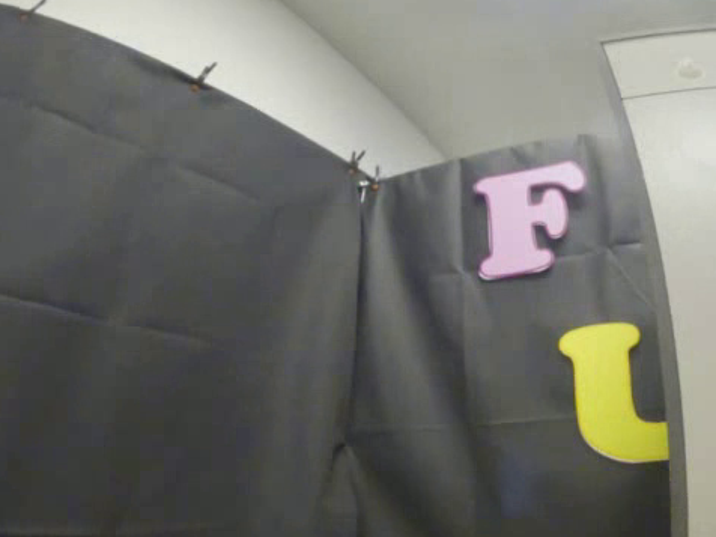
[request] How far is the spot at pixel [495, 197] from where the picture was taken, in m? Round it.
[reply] ~1.19 m
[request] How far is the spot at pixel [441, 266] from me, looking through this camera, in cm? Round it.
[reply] ~117 cm
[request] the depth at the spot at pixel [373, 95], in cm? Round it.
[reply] ~236 cm
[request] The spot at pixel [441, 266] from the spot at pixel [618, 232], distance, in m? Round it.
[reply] ~0.43 m
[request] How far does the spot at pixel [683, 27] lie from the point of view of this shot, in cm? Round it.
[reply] ~52 cm
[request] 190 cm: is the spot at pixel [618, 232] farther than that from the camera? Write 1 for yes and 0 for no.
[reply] 0
